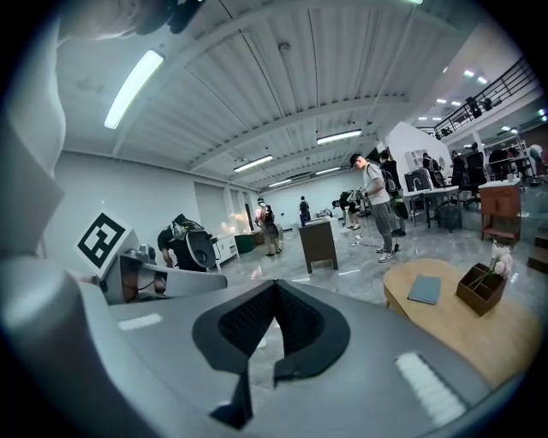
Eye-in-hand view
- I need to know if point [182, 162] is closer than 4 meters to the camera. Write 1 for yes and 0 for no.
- 1
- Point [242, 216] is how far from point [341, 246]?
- They're about 3.24 meters apart.
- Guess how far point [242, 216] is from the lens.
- 4.44 meters from the camera.
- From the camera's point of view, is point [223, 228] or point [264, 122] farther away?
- Probably point [223, 228].
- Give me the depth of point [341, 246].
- 2.60 meters.
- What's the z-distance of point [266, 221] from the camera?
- Close to 2.92 meters.
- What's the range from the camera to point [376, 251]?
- Its depth is about 1.81 meters.
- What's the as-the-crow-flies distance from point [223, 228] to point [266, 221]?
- I get 1.89 meters.
